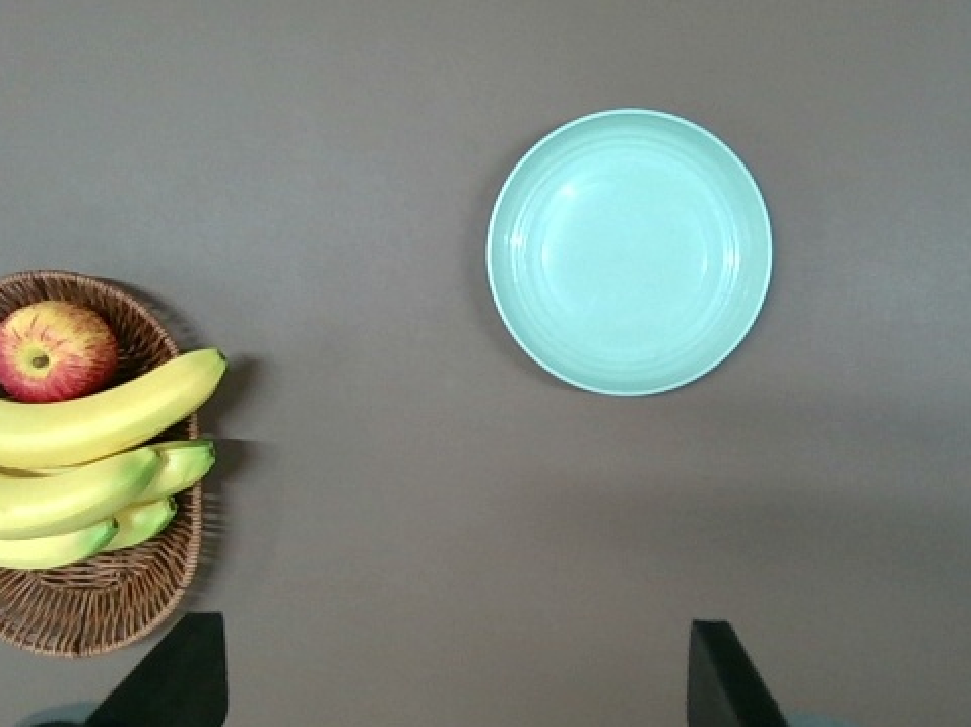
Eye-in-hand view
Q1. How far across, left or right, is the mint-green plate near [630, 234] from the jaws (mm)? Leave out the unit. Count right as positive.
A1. +98

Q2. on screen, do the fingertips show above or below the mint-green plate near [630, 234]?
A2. below

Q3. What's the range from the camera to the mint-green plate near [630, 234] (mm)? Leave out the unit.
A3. 567

